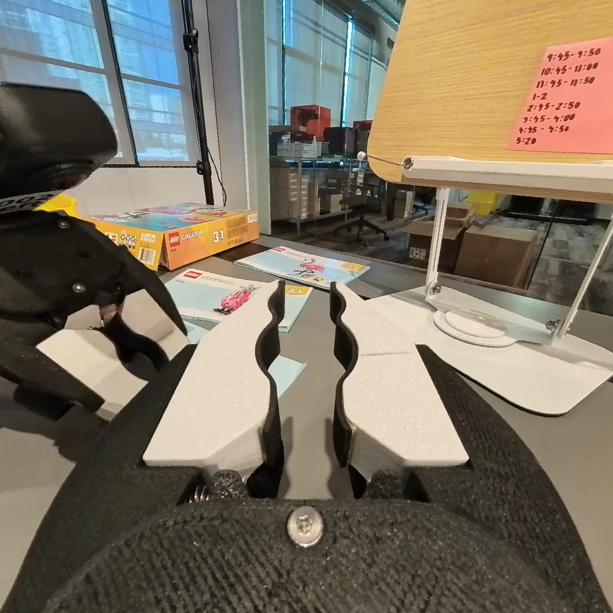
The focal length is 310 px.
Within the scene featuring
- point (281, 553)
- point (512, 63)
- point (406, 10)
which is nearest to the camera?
point (281, 553)

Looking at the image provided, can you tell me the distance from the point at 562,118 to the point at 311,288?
298 millimetres

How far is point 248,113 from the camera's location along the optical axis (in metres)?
3.245

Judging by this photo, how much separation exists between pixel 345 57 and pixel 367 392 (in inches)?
243.10

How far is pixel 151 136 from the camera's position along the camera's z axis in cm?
300.9

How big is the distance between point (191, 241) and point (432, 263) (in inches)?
14.56

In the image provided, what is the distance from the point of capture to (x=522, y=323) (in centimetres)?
35.5

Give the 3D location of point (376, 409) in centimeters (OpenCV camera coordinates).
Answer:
(1.7, 2.5, 7.4)

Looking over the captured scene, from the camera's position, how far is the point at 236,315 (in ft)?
0.360

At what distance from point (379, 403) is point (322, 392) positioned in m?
0.177

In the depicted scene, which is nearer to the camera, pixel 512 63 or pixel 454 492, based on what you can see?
pixel 454 492

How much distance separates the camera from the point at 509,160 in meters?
0.270

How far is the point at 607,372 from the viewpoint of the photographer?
0.276 meters

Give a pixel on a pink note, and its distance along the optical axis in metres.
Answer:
(590,100), 0.233 metres

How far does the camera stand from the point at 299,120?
12.819ft

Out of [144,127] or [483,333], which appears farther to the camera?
[144,127]

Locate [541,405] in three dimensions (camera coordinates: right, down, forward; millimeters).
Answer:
(181, 76, 234)

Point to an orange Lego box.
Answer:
(187,239)

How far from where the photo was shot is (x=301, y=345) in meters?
0.307
